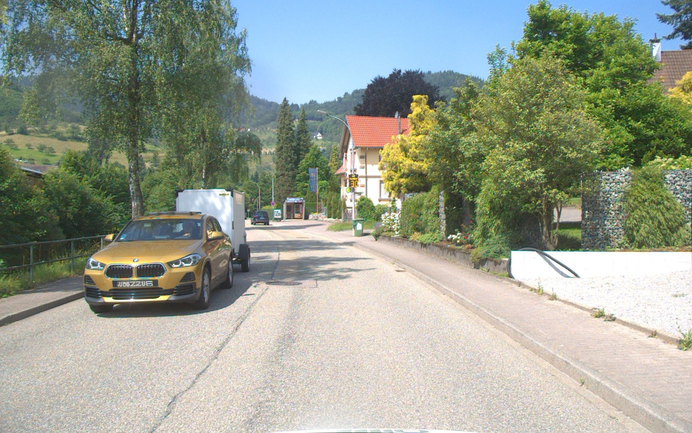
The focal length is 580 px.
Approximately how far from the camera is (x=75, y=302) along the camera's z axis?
1063cm

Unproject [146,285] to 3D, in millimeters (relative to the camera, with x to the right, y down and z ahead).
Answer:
(-3196, 1083, 9078)

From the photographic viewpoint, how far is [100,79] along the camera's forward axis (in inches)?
746

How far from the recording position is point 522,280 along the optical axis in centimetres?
1143

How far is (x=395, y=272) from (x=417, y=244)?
270 inches

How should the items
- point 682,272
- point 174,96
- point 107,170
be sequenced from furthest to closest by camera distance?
point 107,170 → point 174,96 → point 682,272

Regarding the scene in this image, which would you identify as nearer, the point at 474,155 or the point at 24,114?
the point at 474,155

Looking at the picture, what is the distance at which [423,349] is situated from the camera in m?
6.77

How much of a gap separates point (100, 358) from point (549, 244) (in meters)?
9.73

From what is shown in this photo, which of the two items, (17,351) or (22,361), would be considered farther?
(17,351)

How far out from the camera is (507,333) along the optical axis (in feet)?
24.9

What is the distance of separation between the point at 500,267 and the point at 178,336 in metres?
7.81

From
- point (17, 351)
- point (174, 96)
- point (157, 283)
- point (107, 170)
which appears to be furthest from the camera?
point (107, 170)

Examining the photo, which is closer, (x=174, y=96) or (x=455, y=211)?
(x=455, y=211)

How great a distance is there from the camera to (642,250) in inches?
468

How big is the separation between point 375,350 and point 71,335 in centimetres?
406

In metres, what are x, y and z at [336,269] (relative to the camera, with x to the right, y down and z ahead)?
(-0.41, 1.49, 16.00)

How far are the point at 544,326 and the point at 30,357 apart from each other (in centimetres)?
611

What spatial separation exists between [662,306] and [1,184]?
82.0 ft

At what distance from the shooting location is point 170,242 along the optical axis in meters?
9.75

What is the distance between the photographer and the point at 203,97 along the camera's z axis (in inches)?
929

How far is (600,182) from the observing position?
1327 centimetres

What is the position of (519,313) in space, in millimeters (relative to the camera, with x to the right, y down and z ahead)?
(2425, 1387, 8421)
